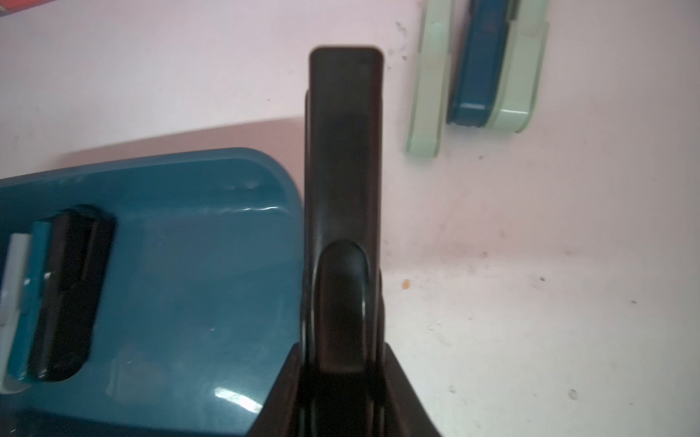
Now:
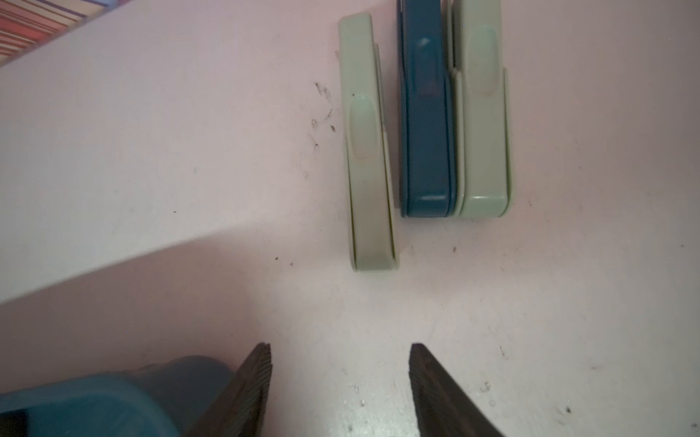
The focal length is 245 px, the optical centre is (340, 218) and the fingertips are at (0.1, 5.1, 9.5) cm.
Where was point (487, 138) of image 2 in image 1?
[523, 69]
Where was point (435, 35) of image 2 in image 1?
out of view
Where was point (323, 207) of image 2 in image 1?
[387, 113]
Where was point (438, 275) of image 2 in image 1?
[465, 173]
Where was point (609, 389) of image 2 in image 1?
[575, 268]
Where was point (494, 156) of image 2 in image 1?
[525, 83]
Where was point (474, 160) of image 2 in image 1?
[510, 83]
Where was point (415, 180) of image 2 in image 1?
[465, 92]
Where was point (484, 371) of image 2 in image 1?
[485, 245]
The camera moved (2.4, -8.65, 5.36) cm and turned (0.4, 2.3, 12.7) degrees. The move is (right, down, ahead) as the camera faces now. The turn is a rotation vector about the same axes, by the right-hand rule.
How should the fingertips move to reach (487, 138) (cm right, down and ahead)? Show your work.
Same point in image 1: (523, 69)
Lens distortion: small
Without the rotation = (523, 69) rotated by (-0.4, -2.3, -12.7) degrees = (472, 41)
Disparity in y = 41 - 138 = -97 px
Pixels from centre = 41 - 218 = -177 px
Depth = (focal length × move down - pixels from centre × move ahead) / disparity = (245 × (-8.65) - (-177) × 5.36) / (-97) = (-2119.25 - (-948.72)) / (-97) = -1170.53 / (-97) = 12.1 cm
Right of the camera ≈ 7.3 cm
Down from the camera ≈ -3.7 cm
From the fingertips = (right, down, depth) - fingertips = (7.3, -3.7, 12.1) - (0.1, 5.1, 9.5) = (7.2, -8.8, 2.6) cm
Between the fingers? no
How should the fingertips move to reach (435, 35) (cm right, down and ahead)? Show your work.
Same point in image 1: out of view, so can't triangulate
Depth ≈ 13.9 cm
Right of the camera ≈ 5.4 cm
Down from the camera ≈ -9.7 cm
From the fingertips = (right, down, depth) - fingertips = (5.4, -9.7, 13.9) - (0.1, 5.1, 9.5) = (5.3, -14.8, 4.4) cm
Between the fingers? no
